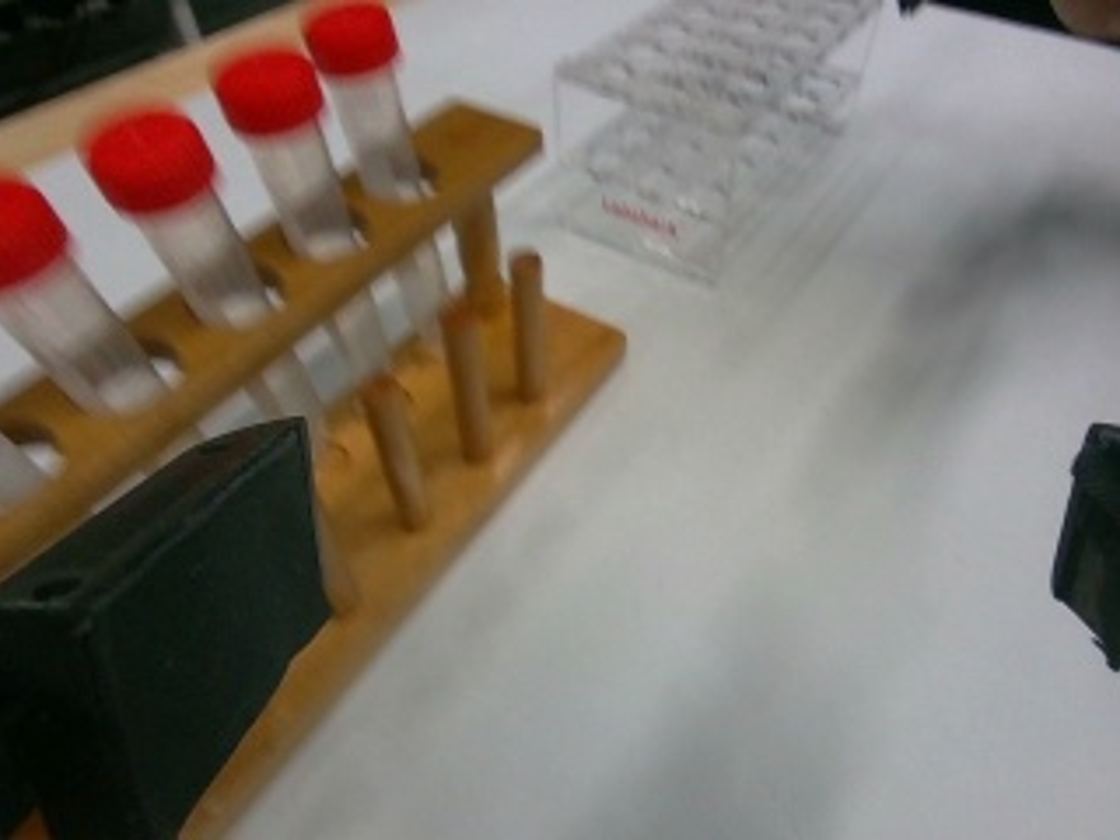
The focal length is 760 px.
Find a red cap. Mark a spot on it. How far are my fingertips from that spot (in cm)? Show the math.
Where the fingertips would meet: at (680, 471), depth ≈ 11.4 cm
Red cap: at (148, 162), depth ≈ 13.5 cm
Ahead = object depth − fingertip depth = 13.5 − 11.4 = 2.1 cm
Right of the fingertips ≈ -9.3 cm
Down from the fingertips ≈ -5.4 cm
Straight-line distance = √(ahead² + right² + down²) = √(2.1² + (-9.3)² + (-5.4)²) = 11.0 cm
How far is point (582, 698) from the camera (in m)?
0.206
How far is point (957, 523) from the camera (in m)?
0.244
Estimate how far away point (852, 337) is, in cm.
30.2
